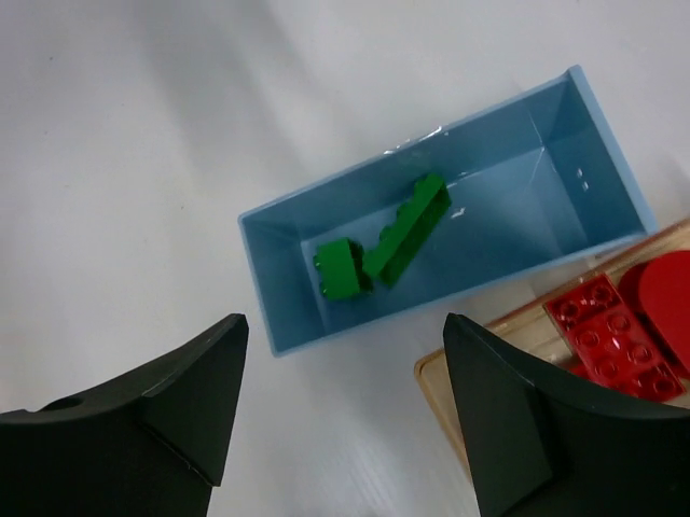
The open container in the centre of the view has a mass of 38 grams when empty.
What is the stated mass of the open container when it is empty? 38 grams
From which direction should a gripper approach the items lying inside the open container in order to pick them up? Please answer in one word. Above
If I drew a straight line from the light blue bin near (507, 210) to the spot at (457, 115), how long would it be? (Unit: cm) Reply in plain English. Best guess: 6.7 cm.
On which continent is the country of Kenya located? Kenya is located in Africa.
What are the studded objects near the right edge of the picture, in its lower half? They are red toy building bricks.
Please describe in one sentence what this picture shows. Two dark gripper fingers are positioned near a blue rectangular bin holding two green toy bricks on a white surface, with a tan tray of red pieces beside it.
